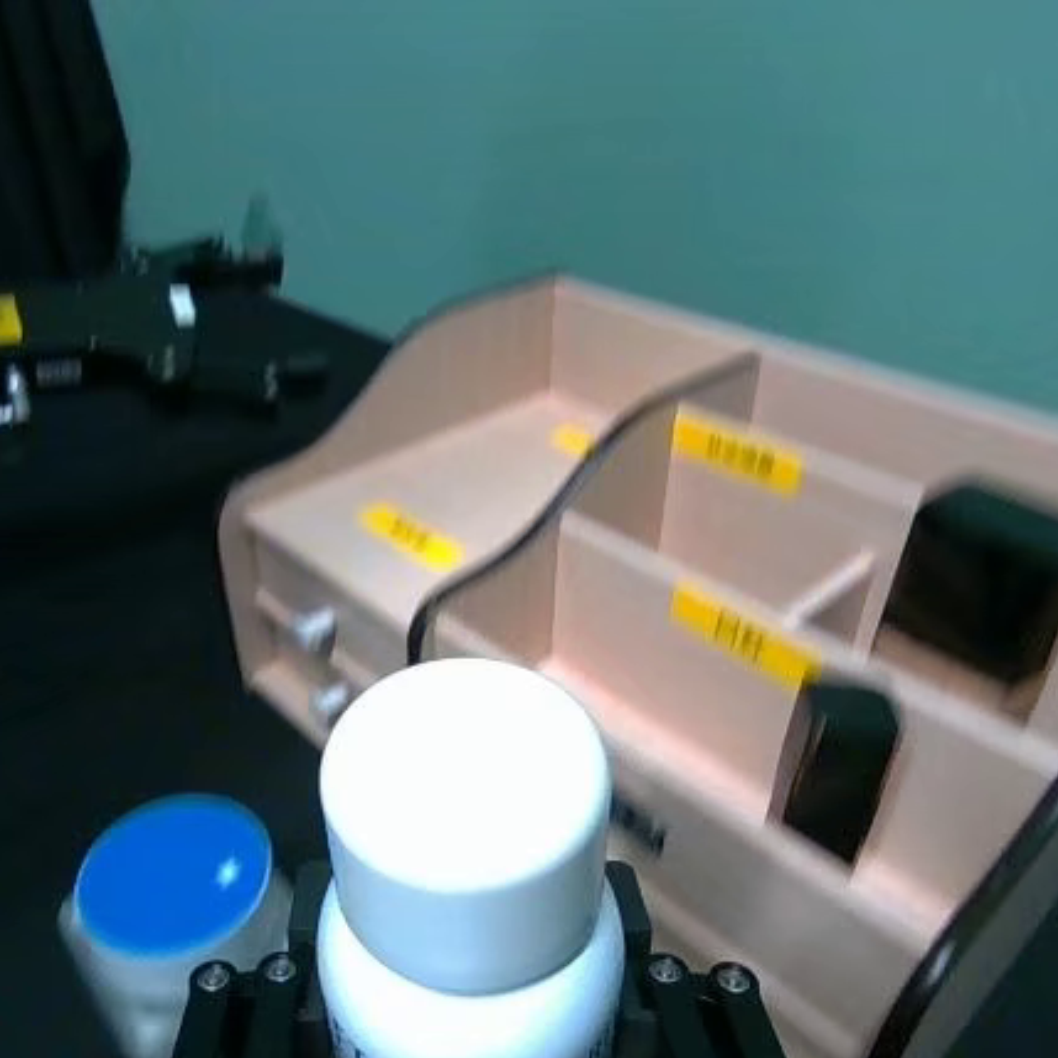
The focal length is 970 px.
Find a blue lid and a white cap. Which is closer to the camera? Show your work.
Blue lid: pixel (176, 874), depth ≈ 27.0 cm
White cap: pixel (521, 820), depth ≈ 11.3 cm
Comparison: 11.3 < 27.0
Closer to the camera: white cap
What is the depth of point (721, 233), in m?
0.524
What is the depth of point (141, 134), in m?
0.935
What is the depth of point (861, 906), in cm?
21.1
